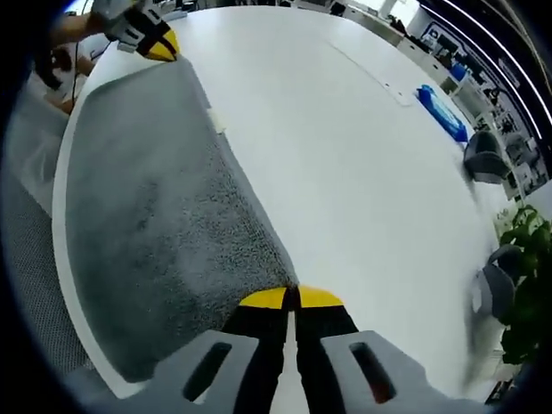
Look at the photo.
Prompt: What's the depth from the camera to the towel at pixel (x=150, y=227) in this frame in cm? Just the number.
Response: 11.5

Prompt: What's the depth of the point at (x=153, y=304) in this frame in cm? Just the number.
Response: 9.9

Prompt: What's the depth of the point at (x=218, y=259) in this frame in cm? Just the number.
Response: 11.6

